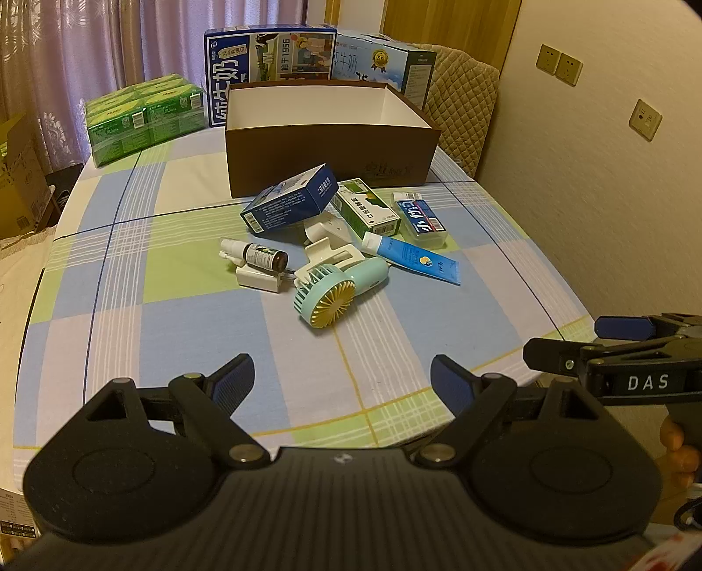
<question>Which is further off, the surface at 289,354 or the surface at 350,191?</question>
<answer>The surface at 350,191</answer>
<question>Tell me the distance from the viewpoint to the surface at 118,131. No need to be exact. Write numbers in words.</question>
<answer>Four hundred seventy-nine millimetres</answer>
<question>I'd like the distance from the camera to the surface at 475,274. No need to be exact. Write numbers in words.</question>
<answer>Four hundred twenty-five millimetres</answer>
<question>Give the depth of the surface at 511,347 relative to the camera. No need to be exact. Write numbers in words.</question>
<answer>Three hundred fifty-five millimetres</answer>
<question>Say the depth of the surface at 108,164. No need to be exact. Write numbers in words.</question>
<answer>Five hundred thirteen millimetres</answer>
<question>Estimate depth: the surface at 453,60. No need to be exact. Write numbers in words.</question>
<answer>Seven hundred fifty-two millimetres</answer>
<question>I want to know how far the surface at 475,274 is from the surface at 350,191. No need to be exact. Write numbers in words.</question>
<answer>Two hundred twelve millimetres</answer>
